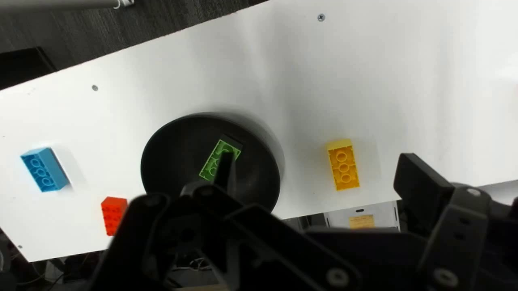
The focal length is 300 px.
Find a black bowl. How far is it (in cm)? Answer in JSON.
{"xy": [173, 149], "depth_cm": 39.5}
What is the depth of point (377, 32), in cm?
33.0
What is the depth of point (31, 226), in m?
0.52
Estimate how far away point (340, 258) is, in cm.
7.4
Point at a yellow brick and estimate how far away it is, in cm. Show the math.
Location: (343, 167)
Edges: (330, 167), (355, 162)
Apparent size = √((355 − 330)² + (167 − 162)²) = 25 px
True size ≈ 3.3 cm
Distance = focal length × true size ÷ apparent size = 300 × 3.3 ÷ 25 = 39.6 cm
